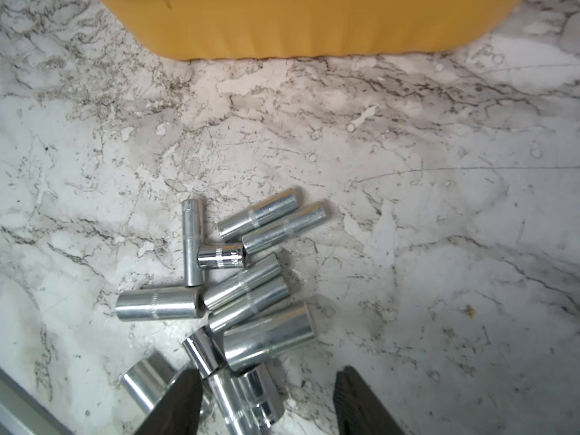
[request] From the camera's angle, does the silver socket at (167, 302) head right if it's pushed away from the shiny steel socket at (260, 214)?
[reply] no
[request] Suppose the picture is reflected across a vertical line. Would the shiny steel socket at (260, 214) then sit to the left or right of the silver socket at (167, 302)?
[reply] left
